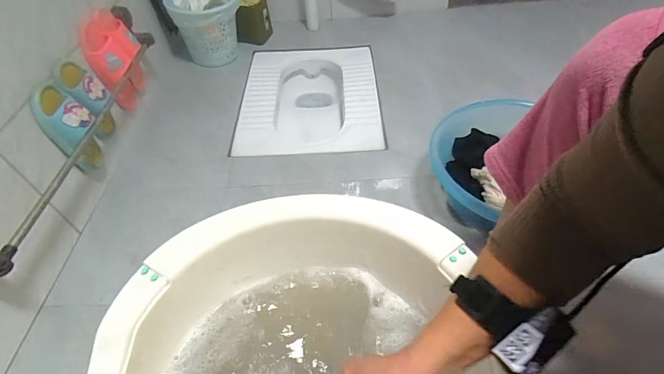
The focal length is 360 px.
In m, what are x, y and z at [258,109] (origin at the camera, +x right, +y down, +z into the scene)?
(-0.232, -0.244, 1.135)

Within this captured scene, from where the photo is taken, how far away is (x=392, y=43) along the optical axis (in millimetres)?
1475

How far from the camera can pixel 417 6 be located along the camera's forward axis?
58.22 inches

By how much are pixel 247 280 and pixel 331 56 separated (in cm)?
101.9

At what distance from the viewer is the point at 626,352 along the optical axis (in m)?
0.614

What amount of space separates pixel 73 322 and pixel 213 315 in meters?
0.320

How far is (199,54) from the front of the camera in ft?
4.100

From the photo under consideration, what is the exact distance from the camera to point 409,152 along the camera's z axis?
0.955 m

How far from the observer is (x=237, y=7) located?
124.6cm

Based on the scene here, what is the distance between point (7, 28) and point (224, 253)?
624 millimetres

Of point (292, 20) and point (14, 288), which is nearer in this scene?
point (14, 288)

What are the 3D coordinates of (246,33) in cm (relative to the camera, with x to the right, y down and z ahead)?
(-32.2, -57.8, 135.7)

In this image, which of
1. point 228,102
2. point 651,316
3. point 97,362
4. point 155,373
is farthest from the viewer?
point 228,102

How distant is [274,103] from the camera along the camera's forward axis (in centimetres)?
119.9

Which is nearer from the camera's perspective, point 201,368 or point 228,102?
point 201,368

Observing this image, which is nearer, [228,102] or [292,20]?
[228,102]

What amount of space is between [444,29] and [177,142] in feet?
3.768

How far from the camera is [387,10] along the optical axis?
4.807 feet

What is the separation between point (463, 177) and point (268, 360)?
55.8 cm

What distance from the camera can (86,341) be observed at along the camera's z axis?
64.4 cm

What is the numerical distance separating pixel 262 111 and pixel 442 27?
0.869 meters

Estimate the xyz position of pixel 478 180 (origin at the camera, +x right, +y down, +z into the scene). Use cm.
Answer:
(31.9, -1.4, 78.2)

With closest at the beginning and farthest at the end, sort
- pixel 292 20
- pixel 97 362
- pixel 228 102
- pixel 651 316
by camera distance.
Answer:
pixel 97 362
pixel 651 316
pixel 228 102
pixel 292 20
